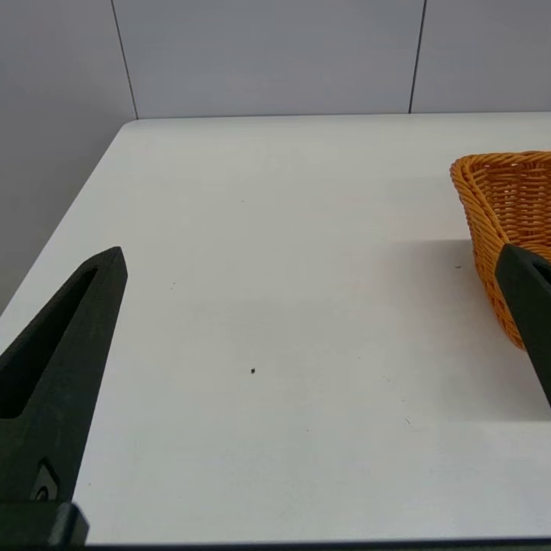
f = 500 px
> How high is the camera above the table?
11.5 inches
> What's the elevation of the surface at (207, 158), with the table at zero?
0.0 inches
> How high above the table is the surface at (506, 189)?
2.6 inches
